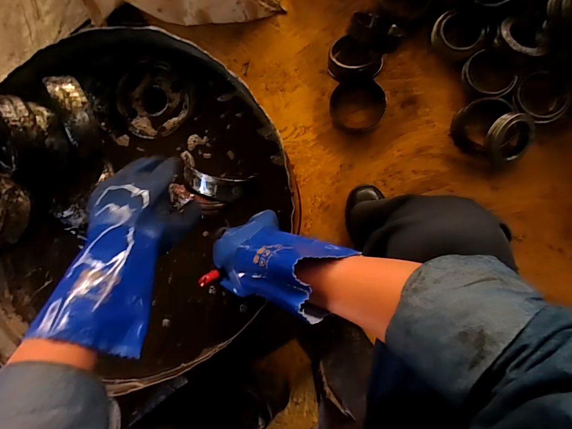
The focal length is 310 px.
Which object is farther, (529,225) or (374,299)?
(529,225)

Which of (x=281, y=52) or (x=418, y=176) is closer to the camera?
(x=418, y=176)

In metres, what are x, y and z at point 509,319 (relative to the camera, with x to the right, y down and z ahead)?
(0.151, 0.071, 0.213)

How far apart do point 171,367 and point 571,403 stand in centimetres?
47.6

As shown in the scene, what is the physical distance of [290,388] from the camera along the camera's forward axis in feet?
2.356

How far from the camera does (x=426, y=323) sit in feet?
0.766

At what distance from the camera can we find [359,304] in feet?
0.950

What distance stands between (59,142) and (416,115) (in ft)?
2.310

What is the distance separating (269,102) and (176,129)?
0.332 meters

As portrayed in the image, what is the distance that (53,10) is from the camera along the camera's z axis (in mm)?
841

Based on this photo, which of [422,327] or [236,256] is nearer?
[422,327]

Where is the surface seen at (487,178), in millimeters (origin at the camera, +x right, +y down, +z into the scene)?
(430, -77, 671)

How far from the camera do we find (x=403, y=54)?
73.3cm

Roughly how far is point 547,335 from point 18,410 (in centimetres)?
36.7

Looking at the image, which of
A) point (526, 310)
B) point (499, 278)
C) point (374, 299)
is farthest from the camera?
point (374, 299)

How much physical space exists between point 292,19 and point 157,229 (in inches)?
26.40

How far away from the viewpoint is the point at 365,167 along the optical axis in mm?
734

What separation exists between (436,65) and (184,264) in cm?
68.6

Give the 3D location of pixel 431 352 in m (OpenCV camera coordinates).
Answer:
(0.107, 0.101, 0.231)

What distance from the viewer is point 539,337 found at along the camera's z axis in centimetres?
19.7

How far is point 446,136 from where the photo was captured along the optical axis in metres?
0.694

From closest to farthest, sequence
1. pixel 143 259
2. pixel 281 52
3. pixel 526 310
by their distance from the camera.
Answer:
1. pixel 526 310
2. pixel 143 259
3. pixel 281 52

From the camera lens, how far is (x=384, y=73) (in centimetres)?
73.8
